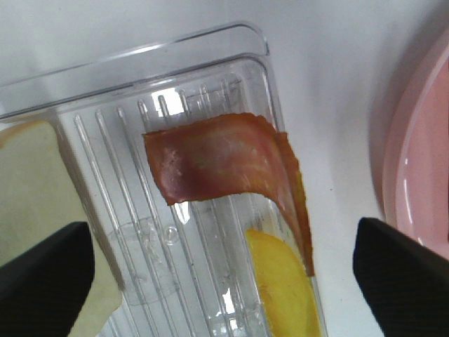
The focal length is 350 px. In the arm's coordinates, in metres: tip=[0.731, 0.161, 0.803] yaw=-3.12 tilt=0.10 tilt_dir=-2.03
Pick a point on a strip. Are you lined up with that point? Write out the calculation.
Strip: at (233, 154)
Going straight down, the gripper lands at: (215, 183)
Error right in the picture ≈ 0.008 m
Error up in the picture ≈ 0.017 m
Picture right, in the arm's axes = (cos(yaw), sin(yaw)) = (cos(-3.12), sin(-3.12)) = (-1.000, -0.022)
Picture up, in the arm's axes = (-sin(yaw), cos(yaw)) = (0.022, -1.000)
Move = error right · picture right + error up · picture up = 0.008 · (-1.000, -0.022) + 0.017 · (0.022, -1.000) = (-0.008, -0.017) m
Target = tip + move = (0.731, 0.161) + (-0.008, -0.017) = (0.723, 0.144) m
Distance to move = √((-0.008)² + (-0.017)²) = 0.019 m
Lined up (within 0.02 m)? 0.019 < 0.02, so yes
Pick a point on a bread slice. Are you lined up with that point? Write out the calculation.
Bread slice: at (39, 196)
Going straight down, the gripper lands at: (215, 183)
Error right in the picture ≈ -0.077 m
Error up in the picture ≈ 0.004 m
Picture right, in the arm's axes = (cos(yaw), sin(yaw)) = (cos(-3.12), sin(-3.12)) = (-1.000, -0.022)
Picture up, in the arm's axes = (-sin(yaw), cos(yaw)) = (0.022, -1.000)
Move = error right · picture right + error up · picture up = -0.077 · (-1.000, -0.022) + 0.004 · (0.022, -1.000) = (0.077, -0.002) m
Target = tip + move = (0.731, 0.161) + (0.077, -0.002) = (0.808, 0.159) m
Distance to move = √(0.077² + (-0.002)²) = 0.077 m
Lined up (within 0.02 m)? 0.077 ≥ 0.02, so no
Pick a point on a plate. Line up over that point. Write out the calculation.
Plate: at (417, 150)
Going straight down, the gripper lands at: (215, 183)
Error right in the picture ≈ 0.106 m
Error up in the picture ≈ 0.017 m
Picture right, in the arm's axes = (cos(yaw), sin(yaw)) = (cos(-3.12), sin(-3.12)) = (-1.000, -0.022)
Picture up, in the arm's axes = (-sin(yaw), cos(yaw)) = (0.022, -1.000)
Move = error right · picture right + error up · picture up = 0.106 · (-1.000, -0.022) + 0.017 · (0.022, -1.000) = (-0.106, -0.019) m
Target = tip + move = (0.731, 0.161) + (-0.106, -0.019) = (0.625, 0.142) m
Distance to move = √((-0.106)² + (-0.019)²) = 0.108 m
Lined up before moving (within 0.02 m)? 0.108 ≥ 0.02, so no
